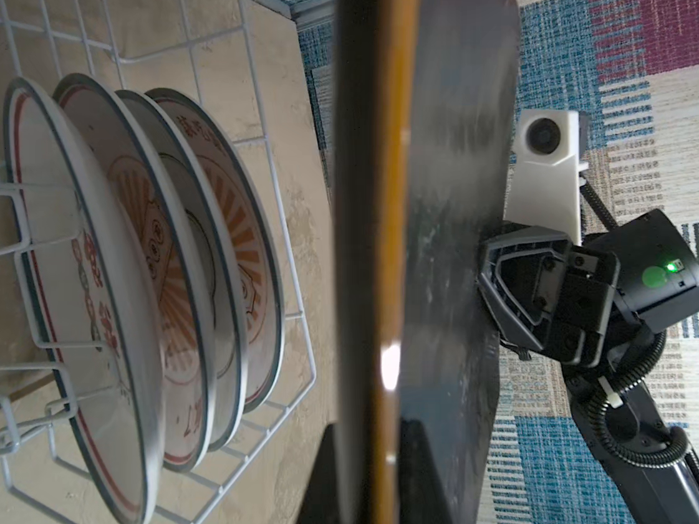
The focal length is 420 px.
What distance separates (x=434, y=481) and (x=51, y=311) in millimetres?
294

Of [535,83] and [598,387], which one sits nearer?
[598,387]

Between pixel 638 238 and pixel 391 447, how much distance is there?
0.992 ft

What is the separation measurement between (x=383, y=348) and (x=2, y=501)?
0.318m

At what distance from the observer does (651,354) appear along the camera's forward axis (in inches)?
12.00

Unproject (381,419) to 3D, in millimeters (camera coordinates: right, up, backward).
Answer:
(5, -21, -65)

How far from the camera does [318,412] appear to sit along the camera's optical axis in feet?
2.032

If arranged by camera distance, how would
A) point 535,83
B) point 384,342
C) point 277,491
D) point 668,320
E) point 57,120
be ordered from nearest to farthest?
point 384,342 → point 57,120 → point 668,320 → point 277,491 → point 535,83

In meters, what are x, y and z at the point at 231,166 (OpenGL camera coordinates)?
(-0.059, 0.047, -0.214)

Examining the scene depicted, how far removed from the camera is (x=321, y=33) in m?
0.683

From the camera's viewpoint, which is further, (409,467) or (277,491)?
(277,491)

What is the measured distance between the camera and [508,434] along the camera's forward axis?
0.750m

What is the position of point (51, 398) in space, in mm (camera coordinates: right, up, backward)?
(-192, -80, -298)

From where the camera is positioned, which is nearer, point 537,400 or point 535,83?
point 535,83

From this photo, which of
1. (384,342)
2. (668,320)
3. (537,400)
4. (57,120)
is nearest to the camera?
(384,342)

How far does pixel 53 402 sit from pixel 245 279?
0.168 metres

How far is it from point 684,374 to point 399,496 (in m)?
0.743

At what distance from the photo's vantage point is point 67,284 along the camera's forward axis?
0.279m

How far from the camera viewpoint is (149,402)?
0.155 m

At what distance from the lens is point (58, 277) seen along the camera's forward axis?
28.2cm

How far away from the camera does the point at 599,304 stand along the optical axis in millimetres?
238

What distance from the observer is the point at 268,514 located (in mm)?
502

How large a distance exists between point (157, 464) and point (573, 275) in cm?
22.5
